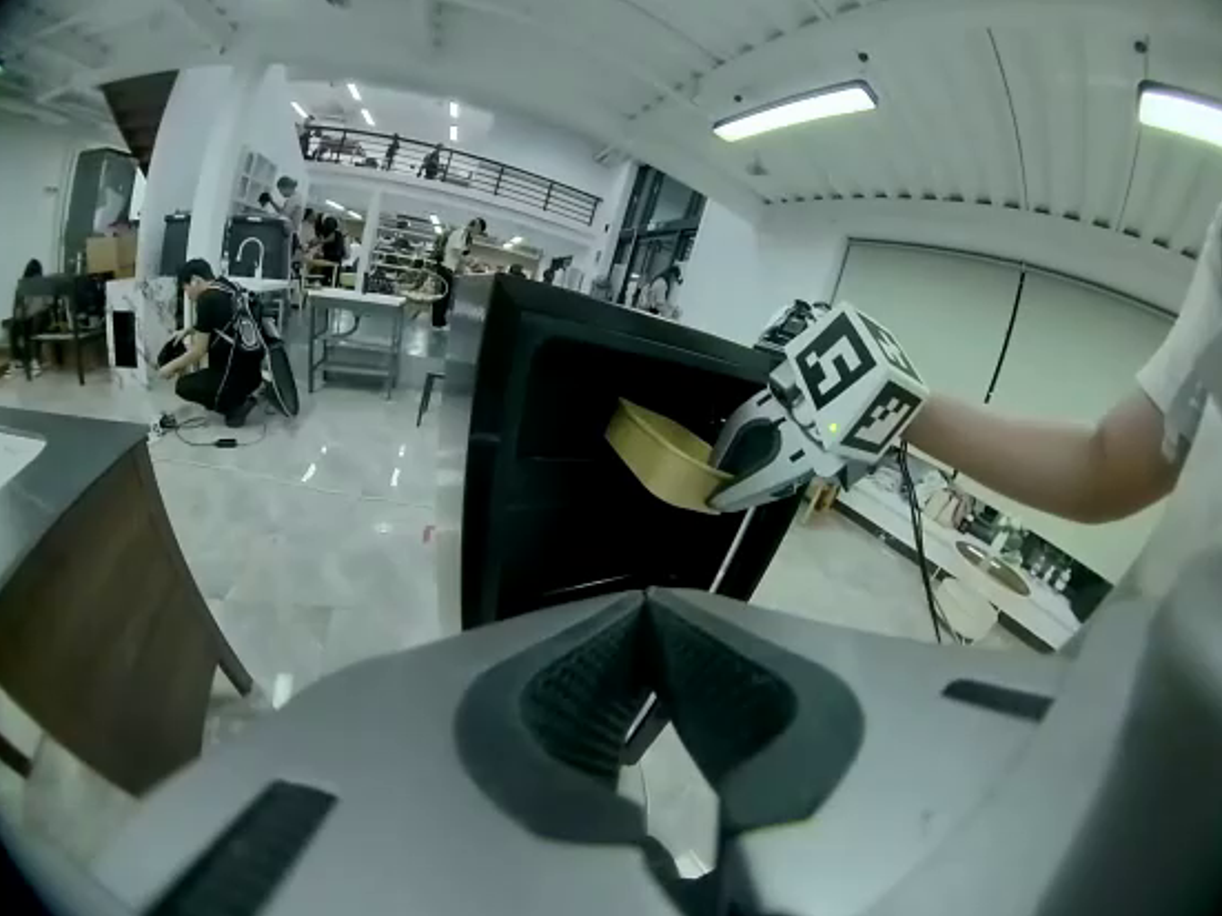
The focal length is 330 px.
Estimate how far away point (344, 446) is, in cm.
165.6
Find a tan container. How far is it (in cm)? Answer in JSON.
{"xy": [662, 453], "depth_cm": 28.8}
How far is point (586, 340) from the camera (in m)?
0.240
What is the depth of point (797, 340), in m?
0.239
